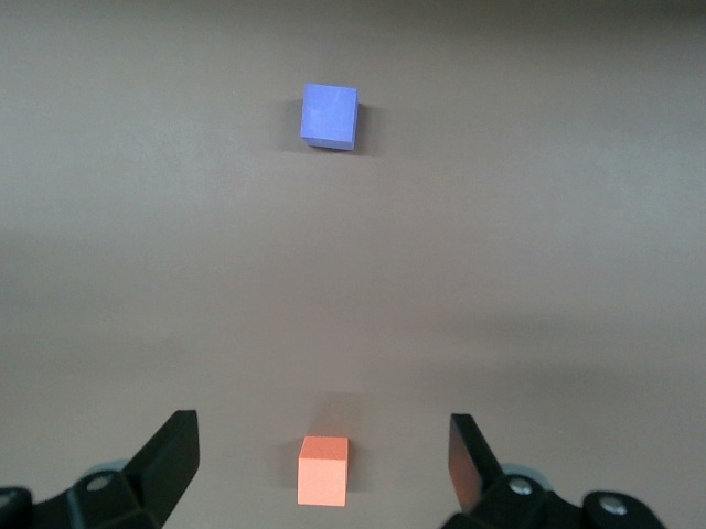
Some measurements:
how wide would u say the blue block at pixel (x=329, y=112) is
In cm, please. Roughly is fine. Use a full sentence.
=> To fit around the blue block at pixel (x=329, y=112), the fingers should spread 6 cm.
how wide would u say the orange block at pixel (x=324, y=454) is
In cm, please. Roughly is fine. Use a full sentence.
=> To fit around the orange block at pixel (x=324, y=454), the fingers should spread 6 cm.
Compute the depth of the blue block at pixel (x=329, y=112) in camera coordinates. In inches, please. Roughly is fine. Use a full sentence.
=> The depth of the blue block at pixel (x=329, y=112) is 19 in.
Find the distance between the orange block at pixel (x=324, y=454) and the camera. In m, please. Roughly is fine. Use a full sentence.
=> The orange block at pixel (x=324, y=454) sits 0.55 m from the camera.
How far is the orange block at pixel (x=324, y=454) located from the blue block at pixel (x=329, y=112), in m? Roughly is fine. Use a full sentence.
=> distance from the orange block at pixel (x=324, y=454) to the blue block at pixel (x=329, y=112) is roughly 0.42 m
